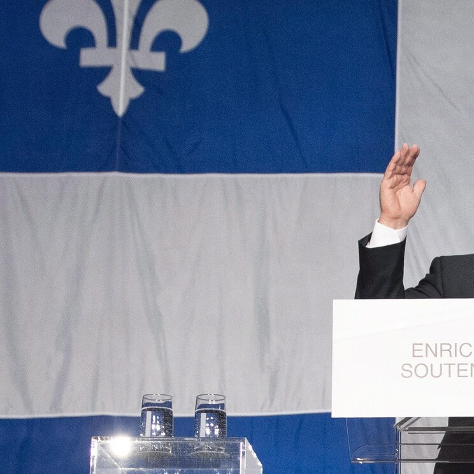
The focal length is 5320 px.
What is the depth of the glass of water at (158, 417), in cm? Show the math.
Opposite edges: (156, 393), (156, 436)
True size ≈ 9.2 cm
Size in the image = 436 - 393 = 43 px
Distance = focal length * true size / size in the image = 5320 * 9.2 / 43 = 1138.2 cm
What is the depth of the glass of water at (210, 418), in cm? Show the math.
Opposite edges: (210, 393), (210, 437)
True size ≈ 9.4 cm
Size in the image = 437 - 393 = 44 px
Distance = focal length * true size / size in the image = 5320 * 9.4 / 44 = 1136.5 cm
